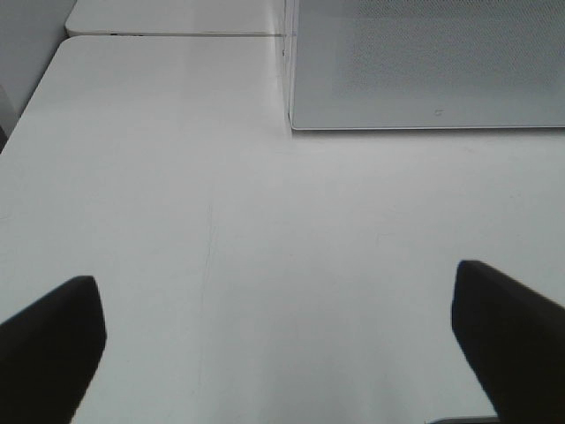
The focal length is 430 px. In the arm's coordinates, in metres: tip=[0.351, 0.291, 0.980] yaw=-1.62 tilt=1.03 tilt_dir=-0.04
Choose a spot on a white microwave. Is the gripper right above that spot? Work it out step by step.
White microwave: at (424, 71)
Where the gripper would land: below the image
Offset right in the image ≈ 0.153 m
Offset up in the image ≈ 0.341 m
Image right, in the arm's axes = (cos(yaw), sin(yaw)) = (cos(-1.62), sin(-1.62)) = (-0.049, -0.999)
Image up, in the arm's axes = (-sin(yaw), cos(yaw)) = (0.999, -0.049)
Move = offset right × image right + offset up × image up = 0.153 × (-0.049, -0.999) + 0.341 × (0.999, -0.049) = (0.333, -0.170) m
Goal = tip + move = (0.351, 0.291) + (0.333, -0.170) = (0.684, 0.121) m
Length of the move = √(0.333² + (-0.170)²) = 0.374 m
Lined up (within 0.02 m)? 0.374 ≥ 0.02, so no
